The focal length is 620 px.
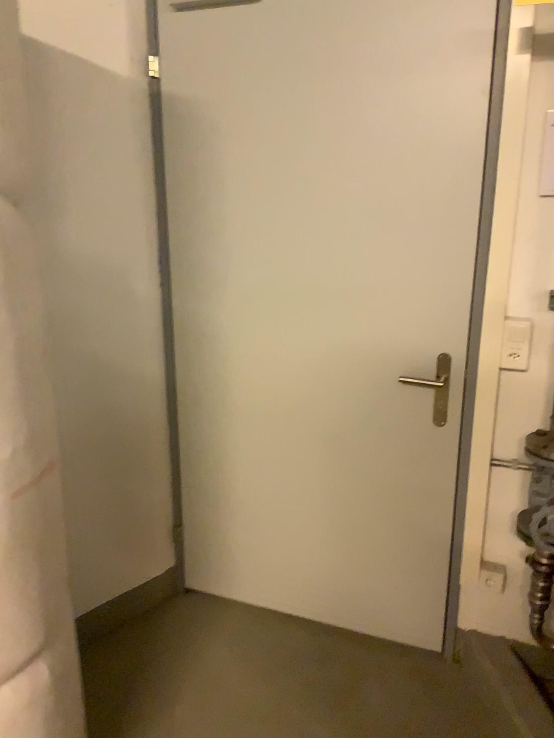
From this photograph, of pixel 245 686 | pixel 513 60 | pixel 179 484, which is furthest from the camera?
pixel 179 484

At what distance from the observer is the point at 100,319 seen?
1.97 meters

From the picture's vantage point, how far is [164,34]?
1.90m

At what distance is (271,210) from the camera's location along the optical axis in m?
1.91

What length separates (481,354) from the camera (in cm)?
175

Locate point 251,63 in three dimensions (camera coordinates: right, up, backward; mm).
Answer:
(-73, 878, -1815)

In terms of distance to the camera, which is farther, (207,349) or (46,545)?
(207,349)

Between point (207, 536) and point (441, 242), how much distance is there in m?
1.37

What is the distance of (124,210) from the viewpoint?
1959 millimetres

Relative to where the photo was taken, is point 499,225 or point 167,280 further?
point 167,280

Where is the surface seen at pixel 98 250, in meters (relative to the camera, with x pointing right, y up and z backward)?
(-0.55, 0.34, -1.92)

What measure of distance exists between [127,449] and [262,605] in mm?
786

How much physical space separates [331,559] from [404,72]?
1.56 metres

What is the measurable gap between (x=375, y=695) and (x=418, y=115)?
1.74 m

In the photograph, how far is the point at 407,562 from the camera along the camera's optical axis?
205cm

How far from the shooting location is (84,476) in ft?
6.67

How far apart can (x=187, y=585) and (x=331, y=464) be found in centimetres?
84

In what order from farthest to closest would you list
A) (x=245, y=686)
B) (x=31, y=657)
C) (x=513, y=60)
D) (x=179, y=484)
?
(x=179, y=484) → (x=245, y=686) → (x=513, y=60) → (x=31, y=657)

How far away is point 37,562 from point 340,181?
1.28m

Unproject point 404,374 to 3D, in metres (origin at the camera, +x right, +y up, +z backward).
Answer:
(0.39, -0.04, -1.89)

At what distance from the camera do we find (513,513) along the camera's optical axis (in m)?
1.89

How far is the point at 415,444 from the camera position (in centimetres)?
193

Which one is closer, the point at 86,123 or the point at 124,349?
the point at 86,123
